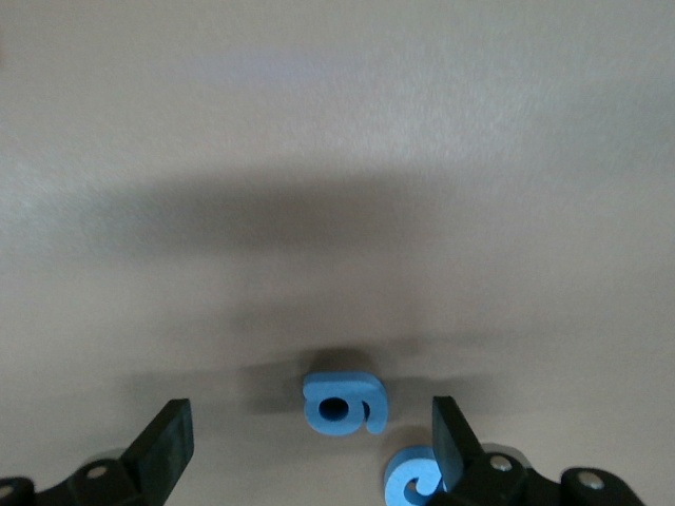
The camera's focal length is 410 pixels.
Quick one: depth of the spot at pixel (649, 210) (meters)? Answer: roughly 0.148m
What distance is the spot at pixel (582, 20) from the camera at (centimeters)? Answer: roughly 13.7cm
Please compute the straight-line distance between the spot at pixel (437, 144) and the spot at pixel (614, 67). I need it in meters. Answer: roughly 0.065m
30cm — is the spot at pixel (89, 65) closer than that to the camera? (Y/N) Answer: Y
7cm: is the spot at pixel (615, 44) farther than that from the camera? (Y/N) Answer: Y
